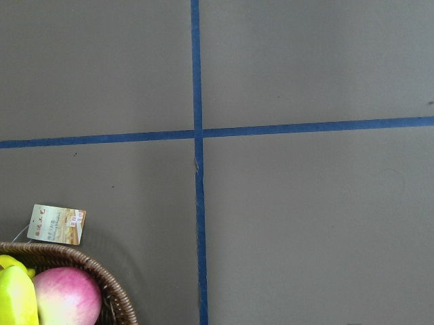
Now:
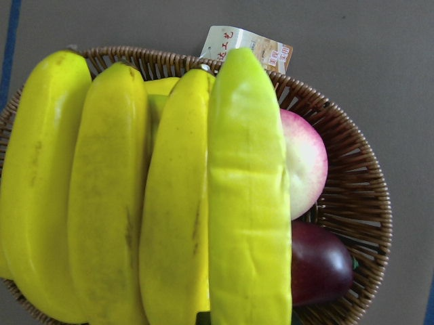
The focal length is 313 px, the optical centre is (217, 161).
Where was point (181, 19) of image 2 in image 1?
[15, 202]
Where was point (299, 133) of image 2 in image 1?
[52, 296]
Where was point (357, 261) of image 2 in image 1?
out of view
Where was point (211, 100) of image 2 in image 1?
out of view
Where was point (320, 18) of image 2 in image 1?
[99, 189]
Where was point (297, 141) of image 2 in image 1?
[50, 302]
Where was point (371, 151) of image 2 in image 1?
[117, 287]
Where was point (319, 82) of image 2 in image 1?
[105, 231]
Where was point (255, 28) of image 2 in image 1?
[61, 202]
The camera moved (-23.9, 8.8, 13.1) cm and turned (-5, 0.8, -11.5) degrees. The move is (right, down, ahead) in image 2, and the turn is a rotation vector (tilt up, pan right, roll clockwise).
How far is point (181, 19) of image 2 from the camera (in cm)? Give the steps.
Same point in image 1: (15, 202)
Lens distortion: small
Without the rotation = (15, 202) rotated by (5, -0.8, 11.5) degrees = (8, 133)
Shift in x = 8 − 181 = -173 px
Pixels from centre = 8 − 217 = -209 px
Depth = (focal length × move right − pixels from centre × move ahead) / shift = (313 × (-23.9) − (-209) × 13.1) / (-173) = (-7480.7 − (-2737.9)) / (-173) = -4742.8 / (-173) = 27.4 cm
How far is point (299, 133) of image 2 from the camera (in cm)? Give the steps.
Same point in image 1: (52, 296)
Lens distortion: small
Without the rotation = (52, 296) rotated by (5, -0.8, 11.5) degrees = (31, 231)
Shift in x = 31 − 299 = -268 px
Pixels from centre = 31 − 217 = -186 px
Depth = (focal length × move right − pixels from centre × move ahead) / shift = (313 × (-23.9) − (-186) × 13.1) / (-268) = (-7480.7 − (-2436.6)) / (-268) = -5044.1 / (-268) = 18.8 cm
